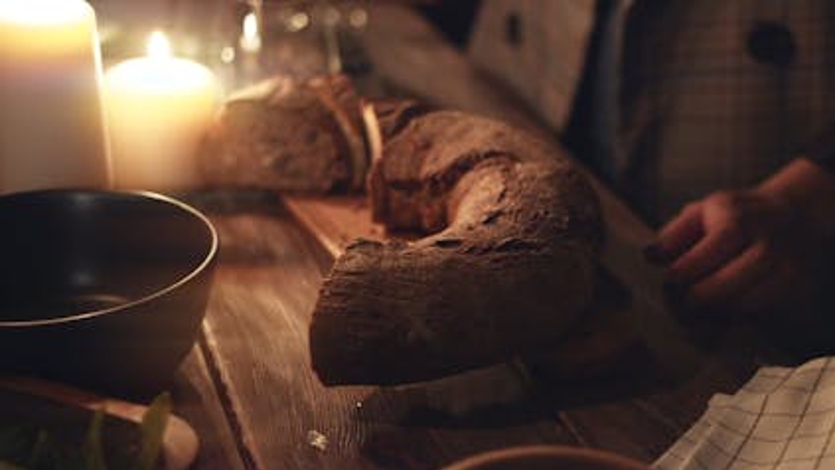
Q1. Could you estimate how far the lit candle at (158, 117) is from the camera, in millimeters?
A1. About 1289 millimeters

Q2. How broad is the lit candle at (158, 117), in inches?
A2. About 3.2 inches

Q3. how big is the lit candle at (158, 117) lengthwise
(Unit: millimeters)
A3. About 122 millimeters

